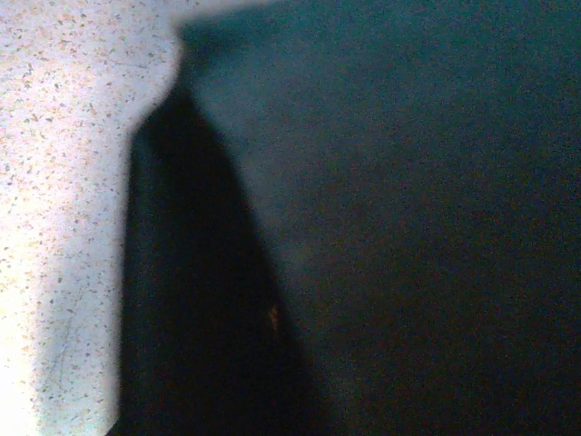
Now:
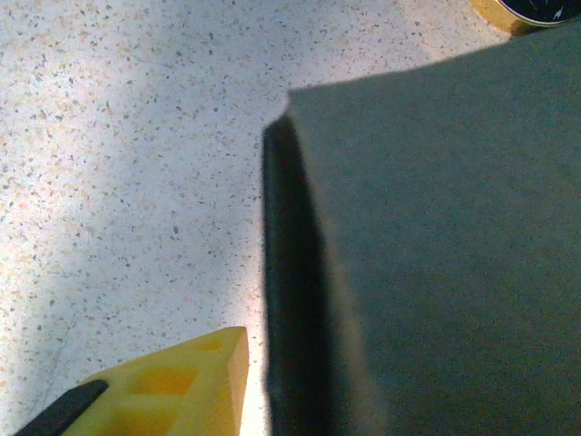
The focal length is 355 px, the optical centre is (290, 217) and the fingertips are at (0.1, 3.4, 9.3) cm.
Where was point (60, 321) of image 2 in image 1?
[68, 295]
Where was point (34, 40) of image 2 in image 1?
[19, 51]
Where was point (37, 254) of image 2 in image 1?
[43, 240]
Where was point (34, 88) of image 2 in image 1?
[24, 95]
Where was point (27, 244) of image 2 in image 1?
[33, 232]
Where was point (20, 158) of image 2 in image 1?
[19, 158]
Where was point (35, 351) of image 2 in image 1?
[50, 320]
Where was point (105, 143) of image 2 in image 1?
[92, 140]
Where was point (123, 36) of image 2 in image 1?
[98, 42]
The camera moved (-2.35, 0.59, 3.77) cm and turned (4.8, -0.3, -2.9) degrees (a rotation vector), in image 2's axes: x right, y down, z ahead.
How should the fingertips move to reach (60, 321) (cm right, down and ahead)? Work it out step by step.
In image 1: (68, 295)
Lens distortion: small
With the camera's turn undone = (68, 295) rotated by (-4.8, 0.3, 2.9) degrees = (61, 315)
Shift in y = 315 − 321 = -6 px, too small to triangulate
Estimated depth ≈ 24.1 cm
Right of the camera ≈ -15.9 cm
Down from the camera ≈ 7.1 cm
From the fingertips = (right, down, depth) − fingertips = (-15.9, 7.1, 24.1) − (0.1, 3.4, 9.3) = (-16.0, 3.7, 14.8) cm
Between the fingers? no
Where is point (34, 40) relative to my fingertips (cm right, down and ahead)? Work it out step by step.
In image 1: (19, 51)
Lens distortion: small
With the camera's turn undone = (19, 51) rotated by (-4.8, 0.3, 2.9) degrees = (39, 74)
Shift in y = 74 − 40 = 34 px
Pixels from centre = 74 − 217 = -143 px
Depth = (focal length × move down − pixels from centre × move ahead) ÷ shift = (355 × 0.59 − (-143) × 3.77) ÷ 34 = (209.45 − (-539.11)) ÷ 34 = 748.56 ÷ 34 = 22.0 cm
Right of the camera ≈ -16.1 cm
Down from the camera ≈ -11.1 cm
From the fingertips = (right, down, depth) − fingertips = (-16.1, -11.1, 22.0) − (0.1, 3.4, 9.3) = (-16.2, -14.5, 12.7) cm
Between the fingers? no
